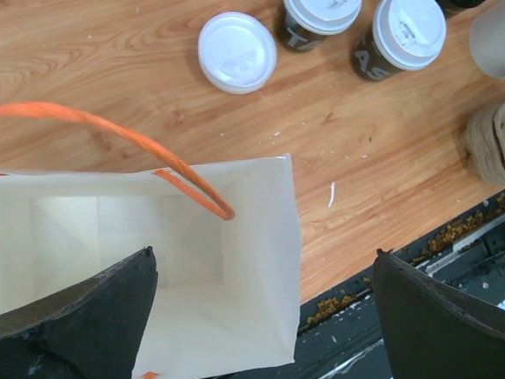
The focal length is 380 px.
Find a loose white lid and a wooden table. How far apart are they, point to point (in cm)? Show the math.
Loose white lid: pixel (237, 52), depth ≈ 43.7 cm
Wooden table: pixel (66, 52), depth ≈ 41.8 cm
Difference across the image ≈ 19.1 cm
Depth difference = 43.7 - 41.8 = 1.9 cm
Total distance = sqrt(difference across the image^2 + depth difference^2) = sqrt(19.1^2 + 1.9^2) = 19.2 cm
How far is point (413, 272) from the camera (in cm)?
11.6
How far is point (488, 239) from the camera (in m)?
0.56
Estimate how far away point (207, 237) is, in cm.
45.4
